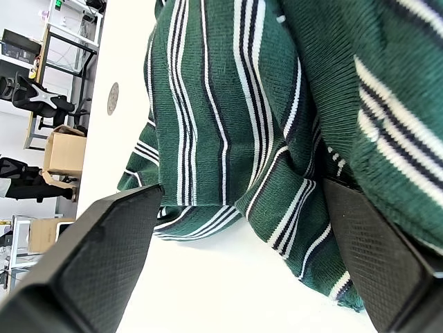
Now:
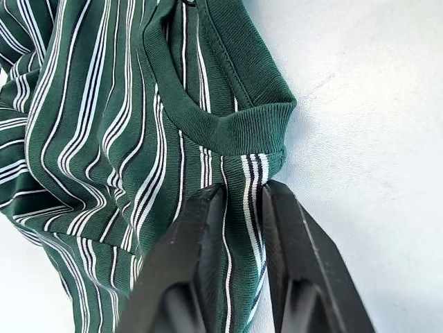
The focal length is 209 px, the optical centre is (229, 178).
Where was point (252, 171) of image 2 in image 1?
moved
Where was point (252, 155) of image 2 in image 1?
moved
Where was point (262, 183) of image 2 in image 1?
moved
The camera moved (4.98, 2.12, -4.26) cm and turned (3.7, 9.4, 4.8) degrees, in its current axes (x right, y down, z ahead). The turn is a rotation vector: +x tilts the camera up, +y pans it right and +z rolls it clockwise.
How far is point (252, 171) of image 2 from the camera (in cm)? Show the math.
In image 1: it moved, so can't triangulate
Depth ≈ 9.2 cm
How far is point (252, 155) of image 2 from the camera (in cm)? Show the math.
In image 1: it moved, so can't triangulate
Depth ≈ 9.3 cm
